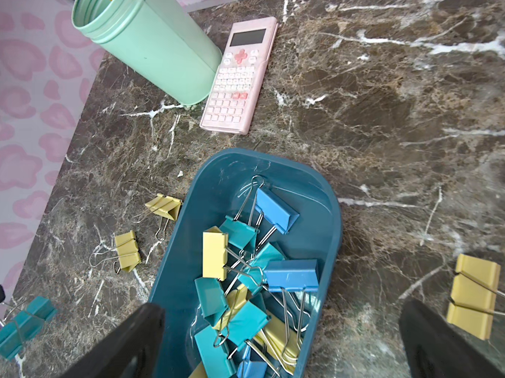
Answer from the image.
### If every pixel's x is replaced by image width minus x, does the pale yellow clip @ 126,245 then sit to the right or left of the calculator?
right

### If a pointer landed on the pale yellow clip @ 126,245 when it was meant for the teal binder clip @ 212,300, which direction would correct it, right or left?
right

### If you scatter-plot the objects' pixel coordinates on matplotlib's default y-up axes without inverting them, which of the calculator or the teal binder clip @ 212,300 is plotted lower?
the calculator

